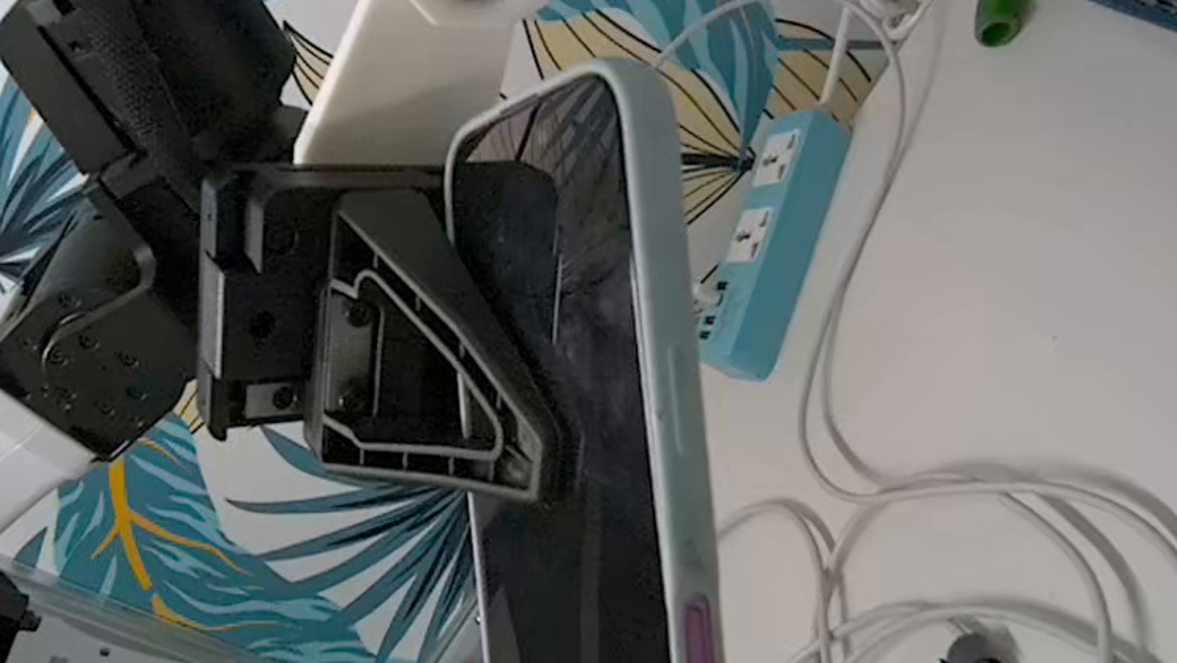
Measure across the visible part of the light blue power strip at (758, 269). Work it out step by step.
Actual span ≈ 16.1 cm
Opposite edges: (722, 370), (816, 111)
Span in the image = √((816 - 722)² + (370 - 111)²) = 276 px
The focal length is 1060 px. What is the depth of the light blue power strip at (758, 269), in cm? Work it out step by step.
Distance from the camera = focal length × actual span / span in the image = 1060 × 16.1 / 276 = 61.8 cm
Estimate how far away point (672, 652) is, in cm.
18.7
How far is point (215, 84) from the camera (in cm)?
29.4
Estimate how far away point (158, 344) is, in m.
0.329
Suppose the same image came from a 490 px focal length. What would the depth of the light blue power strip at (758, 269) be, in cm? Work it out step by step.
Distance from the camera = focal length × actual span / span in the image = 490 × 16.1 / 276 = 28.6 cm
